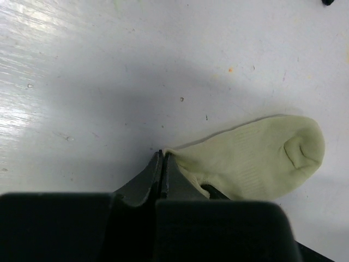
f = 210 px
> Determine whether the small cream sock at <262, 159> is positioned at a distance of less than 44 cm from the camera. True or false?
true
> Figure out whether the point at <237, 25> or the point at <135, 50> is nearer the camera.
the point at <135, 50>
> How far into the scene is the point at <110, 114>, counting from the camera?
13.0 cm
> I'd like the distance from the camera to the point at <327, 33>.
18.5 cm
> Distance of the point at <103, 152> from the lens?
13.6 cm
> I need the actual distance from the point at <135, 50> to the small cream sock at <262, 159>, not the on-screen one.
14.3 cm
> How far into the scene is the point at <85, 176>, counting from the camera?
13.6 cm
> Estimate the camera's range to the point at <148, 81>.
13.4 cm
